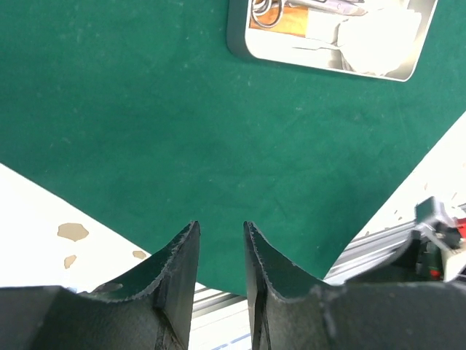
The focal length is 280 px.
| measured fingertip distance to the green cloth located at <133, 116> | 4.1 in |
